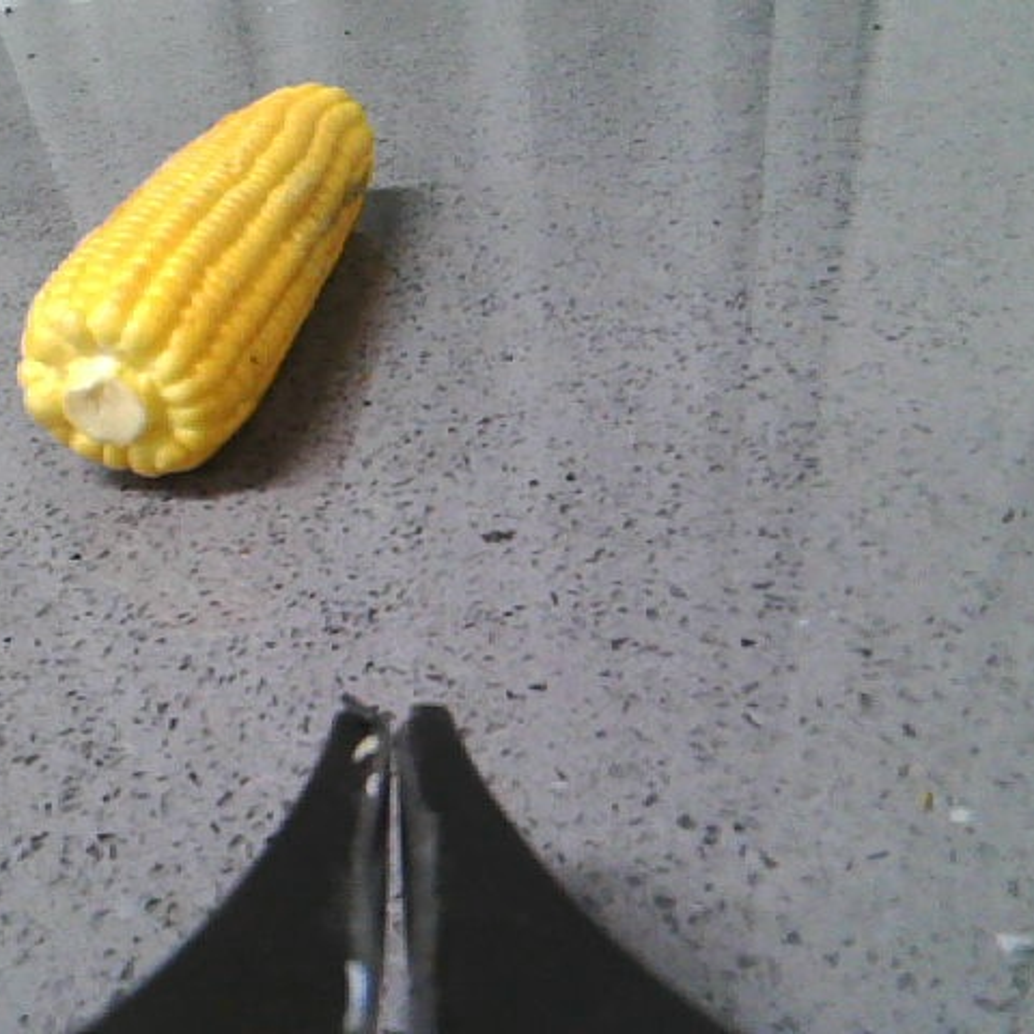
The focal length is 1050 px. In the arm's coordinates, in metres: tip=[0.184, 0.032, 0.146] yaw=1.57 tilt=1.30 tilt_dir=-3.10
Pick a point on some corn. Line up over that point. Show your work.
Corn: pixel (160, 332)
Where the gripper would land: (436, 965)
Error right in the picture ≈ -0.042 m
Error up in the picture ≈ 0.107 m
Picture right, in the arm's axes = (cos(yaw), sin(yaw)) = (cos(1.57), sin(1.57)) = (0.001, 1.000)
Picture up, in the arm's axes = (-sin(yaw), cos(yaw)) = (-1.000, 0.001)
Move = error right × picture right + error up × picture up = -0.042 × (0.001, 1.000) + 0.107 × (-1.000, 0.001) = (-0.107, -0.042) m
New position = tip + move = (0.184, 0.032) + (-0.107, -0.042) = (0.077, -0.010) m
Distance to move = √((-0.107)² + (-0.042)²) = 0.115 m
Lined up before moving (within 0.02 m)? 0.115 ≥ 0.02, so no
